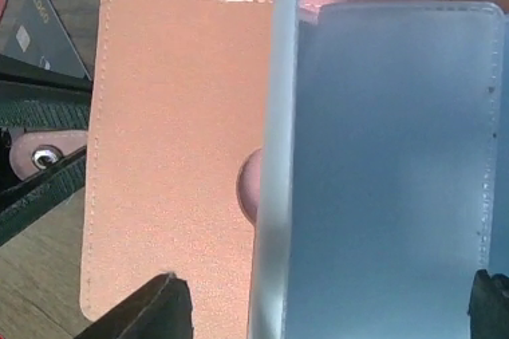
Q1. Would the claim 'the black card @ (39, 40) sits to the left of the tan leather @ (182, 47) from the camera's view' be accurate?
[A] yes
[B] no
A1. [A]

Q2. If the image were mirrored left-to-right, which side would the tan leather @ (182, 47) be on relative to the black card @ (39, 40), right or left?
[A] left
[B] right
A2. [A]

